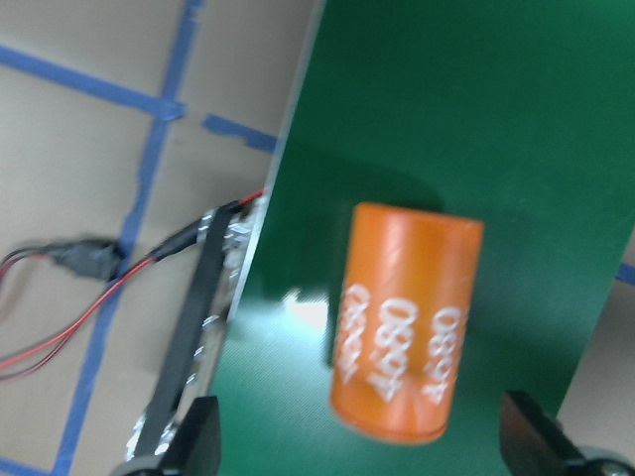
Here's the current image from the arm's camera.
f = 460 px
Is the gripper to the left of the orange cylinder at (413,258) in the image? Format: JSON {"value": true}
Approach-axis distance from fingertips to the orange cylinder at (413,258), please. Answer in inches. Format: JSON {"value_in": 0.3}
